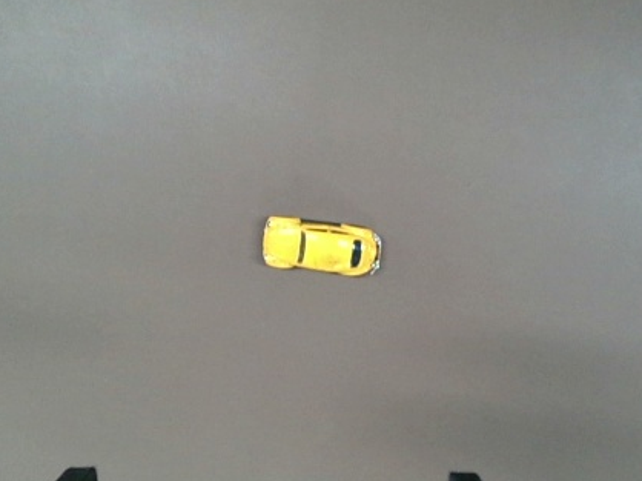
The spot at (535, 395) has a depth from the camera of 23.0 inches.
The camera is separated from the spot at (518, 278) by 22.5 inches.
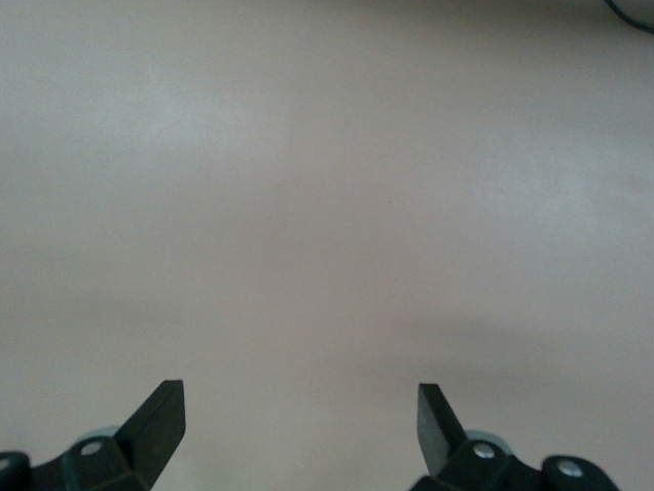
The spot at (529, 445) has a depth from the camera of 24.2 inches.
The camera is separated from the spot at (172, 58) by 21.9 inches.
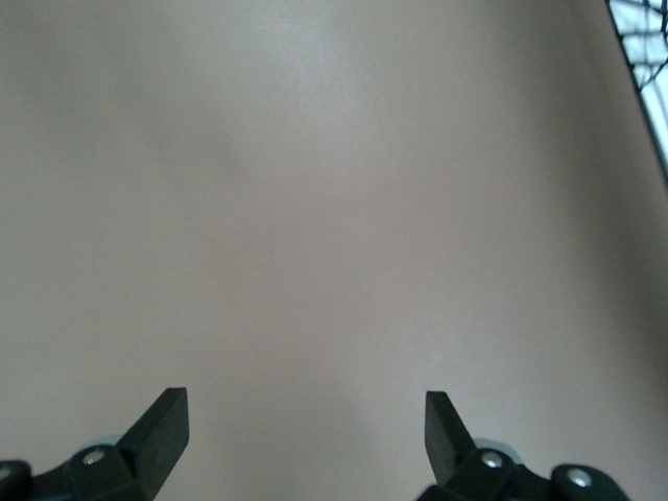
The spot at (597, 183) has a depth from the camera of 17.2 inches.
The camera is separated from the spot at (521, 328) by 17.5 inches.
